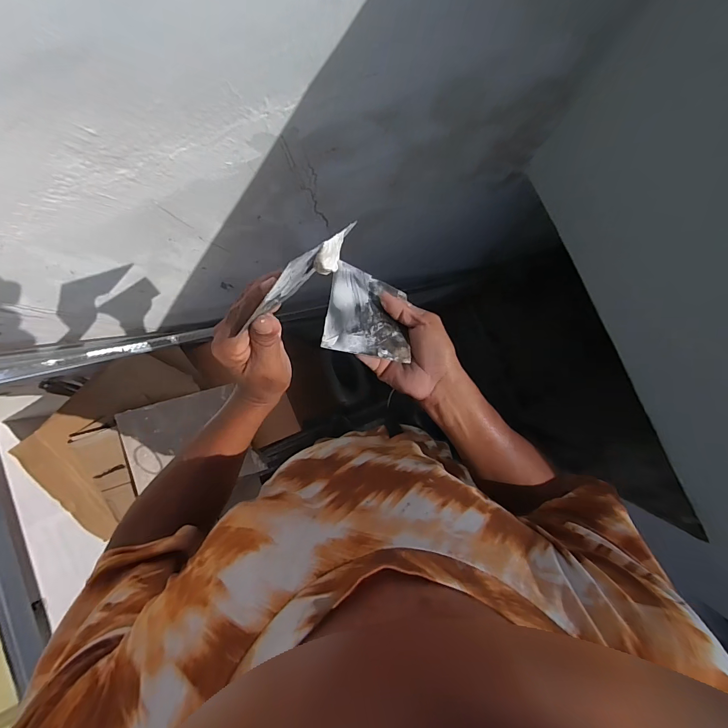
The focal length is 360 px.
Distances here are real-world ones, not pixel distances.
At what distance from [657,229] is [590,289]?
16.75 inches

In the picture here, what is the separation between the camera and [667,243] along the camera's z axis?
936 millimetres

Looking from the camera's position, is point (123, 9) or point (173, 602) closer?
point (173, 602)

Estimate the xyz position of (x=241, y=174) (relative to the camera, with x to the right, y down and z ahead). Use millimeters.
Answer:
(-236, -364, 692)

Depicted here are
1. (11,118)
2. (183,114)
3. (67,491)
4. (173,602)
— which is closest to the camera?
(173,602)

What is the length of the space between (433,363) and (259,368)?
0.173 m

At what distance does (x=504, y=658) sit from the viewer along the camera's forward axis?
0.629 ft

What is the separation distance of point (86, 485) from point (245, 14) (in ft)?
5.596

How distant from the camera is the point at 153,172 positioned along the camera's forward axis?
60.5 centimetres

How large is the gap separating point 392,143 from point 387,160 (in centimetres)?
5.0

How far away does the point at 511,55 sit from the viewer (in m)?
0.713

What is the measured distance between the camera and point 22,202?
56.7cm

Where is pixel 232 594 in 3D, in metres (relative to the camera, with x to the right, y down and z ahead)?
(-0.081, 0.143, 0.222)

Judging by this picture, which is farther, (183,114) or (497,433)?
(183,114)

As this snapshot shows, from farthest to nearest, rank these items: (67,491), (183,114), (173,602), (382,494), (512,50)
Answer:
(67,491) > (512,50) > (183,114) > (382,494) > (173,602)

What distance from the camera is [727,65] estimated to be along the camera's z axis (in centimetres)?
81.8

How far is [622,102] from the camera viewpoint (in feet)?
3.396

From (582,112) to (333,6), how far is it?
1.071 m

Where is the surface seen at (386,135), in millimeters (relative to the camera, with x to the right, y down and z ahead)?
(47, -492, 775)

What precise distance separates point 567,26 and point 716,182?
0.444 m

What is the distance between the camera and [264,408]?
1.223ft

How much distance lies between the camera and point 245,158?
65.7cm

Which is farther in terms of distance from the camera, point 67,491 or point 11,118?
point 67,491
